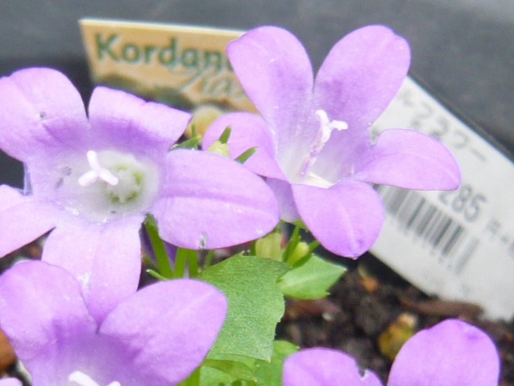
1. Would you mind estimating how wide the flower petal at <167, 329> is?
1.3 cm
2. Determine whether the cardboard tag at <165, 62> or the flower petal at <167, 329> is closer to the camera.
The flower petal
